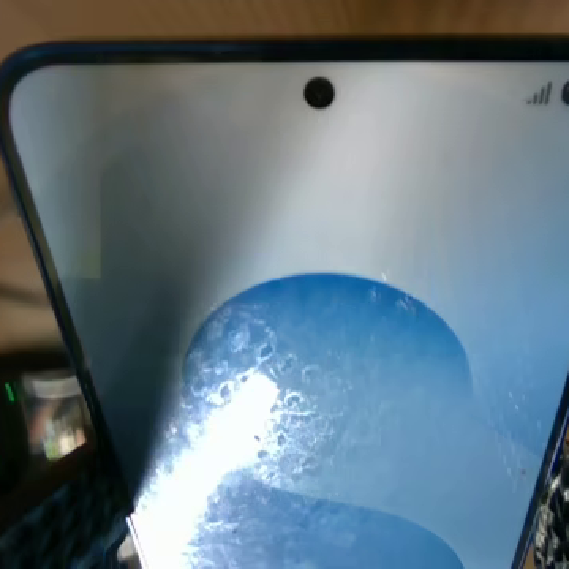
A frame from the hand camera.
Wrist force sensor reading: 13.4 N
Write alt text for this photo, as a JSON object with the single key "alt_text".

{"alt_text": "Close-up of a smartphone with a smudged screen, a blue and grey wallpaper and a bright reflection of light."}

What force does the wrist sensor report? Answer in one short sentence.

The wrist sensor reports a force of 13.4 N.

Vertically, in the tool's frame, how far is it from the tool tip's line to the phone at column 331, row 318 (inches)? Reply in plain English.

On the wrist cam picture, the phone at column 331, row 318 is away from where the fingers aim, vertically, by 1.4 in up.

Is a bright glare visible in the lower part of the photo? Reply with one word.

Yes

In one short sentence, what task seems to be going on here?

The smudged screen of a phone seems to be getting inspected or cleaned.

